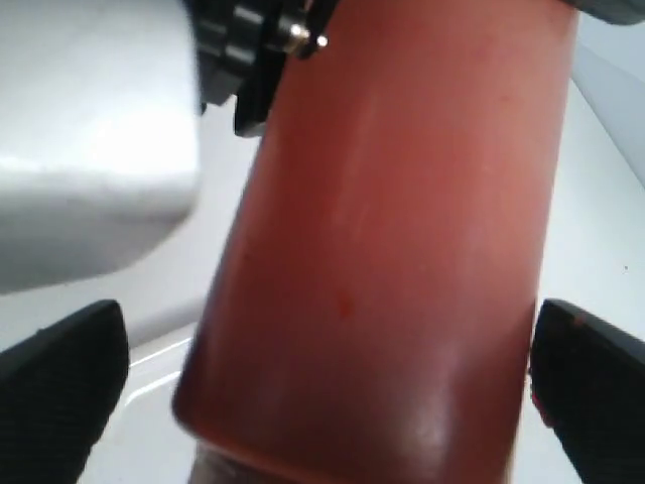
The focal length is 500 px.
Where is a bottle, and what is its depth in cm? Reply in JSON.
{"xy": [382, 252], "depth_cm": 9.0}
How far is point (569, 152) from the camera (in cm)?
41.6
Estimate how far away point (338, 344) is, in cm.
8.7
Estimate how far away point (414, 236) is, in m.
0.091
